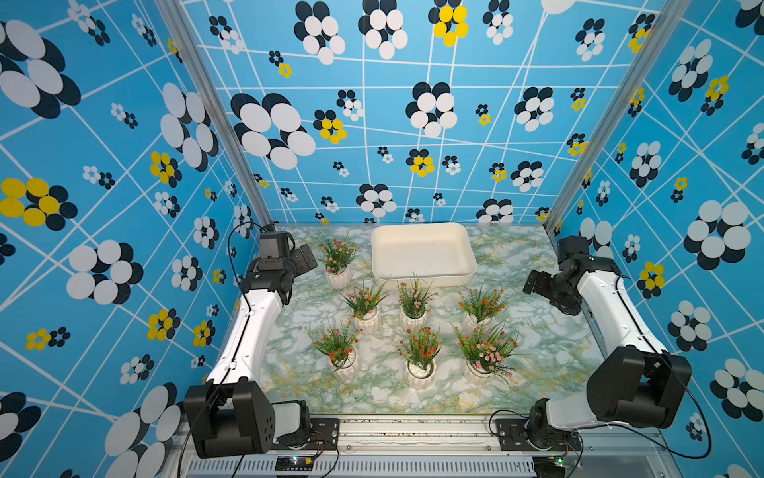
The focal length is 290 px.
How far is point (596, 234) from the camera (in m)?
0.997
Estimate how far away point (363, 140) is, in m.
0.984
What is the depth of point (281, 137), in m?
0.971
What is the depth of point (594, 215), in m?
0.994
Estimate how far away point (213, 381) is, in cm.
41.4
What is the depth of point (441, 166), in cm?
106.8
